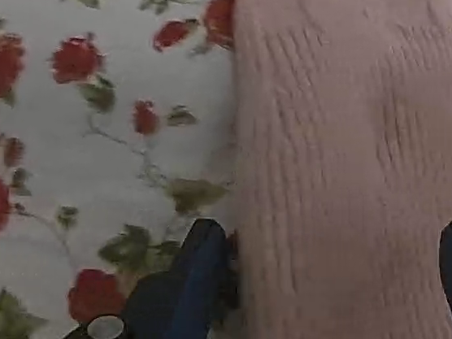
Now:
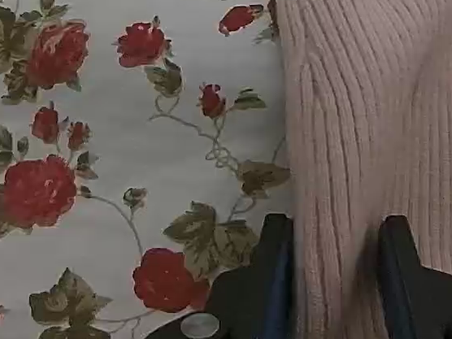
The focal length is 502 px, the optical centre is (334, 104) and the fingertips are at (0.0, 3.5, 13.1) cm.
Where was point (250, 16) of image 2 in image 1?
[184, 31]
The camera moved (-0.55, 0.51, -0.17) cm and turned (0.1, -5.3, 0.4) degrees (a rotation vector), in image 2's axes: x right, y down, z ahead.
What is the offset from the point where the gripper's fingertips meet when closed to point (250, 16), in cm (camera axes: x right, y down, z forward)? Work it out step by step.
Same point in image 1: (184, 31)
Lens distortion: small
With the camera's turn undone = (184, 31) rotated by (-0.1, 5.3, -0.4) degrees = (233, 34)
Shift in y = 34 - 16 = 18 px
Pixels from centre = 34 - 104 = -70 px
Depth = (focal length * move down - pixels from centre * move ahead) / shift = (502 * 0.51 - (-70) * (-0.17)) / 18 = (256.02 - 11.9) / 18 = 244.12 / 18 = 13.6 cm
Right of the camera = (x - centre x) * depth / focal length = (250 - 334) * 13.6 / 502 = -2.3 cm
Down from the camera = (y - centre y) * depth / focal length = (16 - 104) * 13.6 / 502 = -2.4 cm
From the fingertips = (right, down, depth) - fingertips = (-2.3, -2.4, 13.6) - (0.0, 3.5, 13.1) = (-2.3, -5.9, 0.5) cm
Would the fingertips close on that exact spot? no
